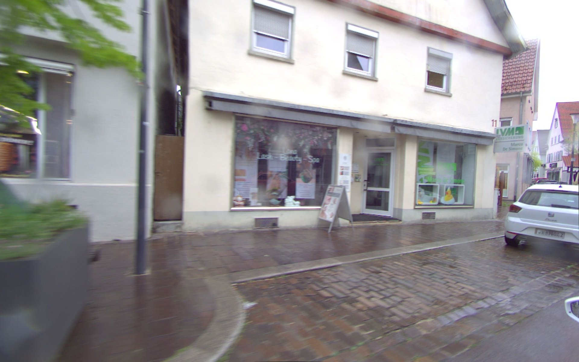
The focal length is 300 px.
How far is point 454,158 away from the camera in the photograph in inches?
452

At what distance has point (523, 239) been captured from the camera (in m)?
6.36

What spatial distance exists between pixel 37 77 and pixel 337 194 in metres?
6.25

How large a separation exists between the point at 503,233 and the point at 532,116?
24.1 meters

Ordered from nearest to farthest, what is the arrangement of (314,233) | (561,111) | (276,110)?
(276,110), (314,233), (561,111)

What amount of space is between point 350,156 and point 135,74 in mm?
7849

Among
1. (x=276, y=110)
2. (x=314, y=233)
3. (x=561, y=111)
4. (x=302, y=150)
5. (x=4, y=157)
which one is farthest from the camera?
(x=561, y=111)

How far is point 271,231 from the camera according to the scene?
23.8 feet

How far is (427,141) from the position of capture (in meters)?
10.1

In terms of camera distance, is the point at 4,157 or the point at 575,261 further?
the point at 575,261

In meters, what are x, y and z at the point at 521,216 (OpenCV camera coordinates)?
(4.97, 0.69, 6.43)

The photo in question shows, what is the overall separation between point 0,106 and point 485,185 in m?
12.7

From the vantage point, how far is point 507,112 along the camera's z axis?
61.0 ft

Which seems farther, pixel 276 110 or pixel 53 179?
pixel 276 110

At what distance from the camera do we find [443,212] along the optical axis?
390 inches

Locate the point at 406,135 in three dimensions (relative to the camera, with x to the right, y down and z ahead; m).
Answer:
(3.48, -1.40, 9.04)

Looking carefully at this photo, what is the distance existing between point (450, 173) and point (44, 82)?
1164 cm

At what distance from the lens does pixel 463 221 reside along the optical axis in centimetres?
1026

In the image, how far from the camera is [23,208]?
256 centimetres

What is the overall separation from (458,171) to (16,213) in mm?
12344

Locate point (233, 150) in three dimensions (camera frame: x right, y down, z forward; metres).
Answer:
(-1.48, -0.78, 7.52)

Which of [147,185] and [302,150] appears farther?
[302,150]

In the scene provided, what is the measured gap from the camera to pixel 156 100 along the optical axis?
771 centimetres
